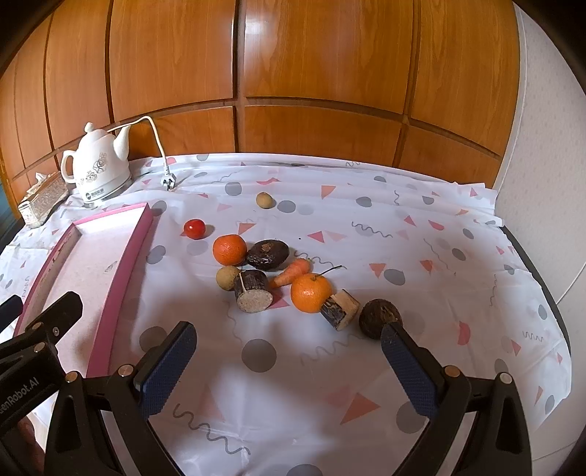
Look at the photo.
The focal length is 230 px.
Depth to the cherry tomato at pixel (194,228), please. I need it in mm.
Somewhere near 278 mm.

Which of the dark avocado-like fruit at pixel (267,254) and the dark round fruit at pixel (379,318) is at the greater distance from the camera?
The dark avocado-like fruit lies farther out.

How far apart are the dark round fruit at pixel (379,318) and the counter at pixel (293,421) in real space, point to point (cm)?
Somewhere around 11.7 cm.

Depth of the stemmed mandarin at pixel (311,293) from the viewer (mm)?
Roughly 202 mm.

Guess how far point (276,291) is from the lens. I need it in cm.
Point (276,291) sits about 23.3 cm away.

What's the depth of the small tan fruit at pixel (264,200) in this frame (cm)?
34.7 cm or so.

